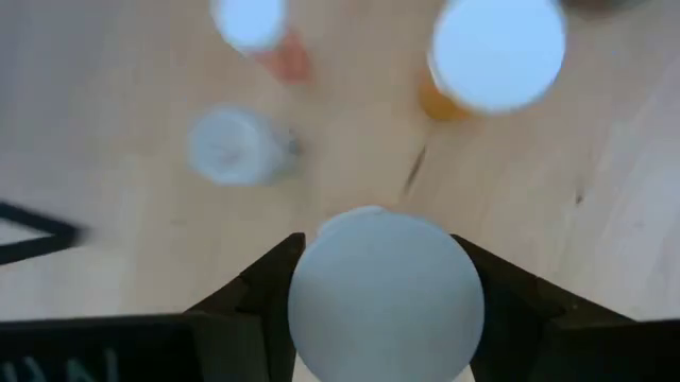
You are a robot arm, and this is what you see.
Looking through the camera, pixel (58, 38) is about 19.8 cm away.
Depth comparison of pixel (294, 323) and pixel (235, 181): the farther is pixel (235, 181).
The depth of pixel (595, 168) is 19.0 cm.
Straight-line distance, pixel (457, 339) to pixel (235, 181): 10.6 cm.
The z-distance from the camera to pixel (627, 159) is 18.9 cm.
